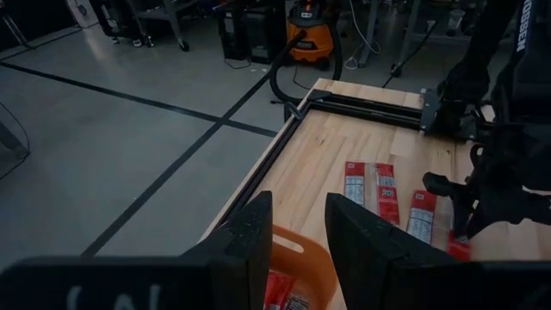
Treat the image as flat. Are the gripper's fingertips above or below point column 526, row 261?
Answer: above
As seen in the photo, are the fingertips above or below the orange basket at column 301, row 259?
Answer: above
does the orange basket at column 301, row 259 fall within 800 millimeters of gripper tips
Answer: yes
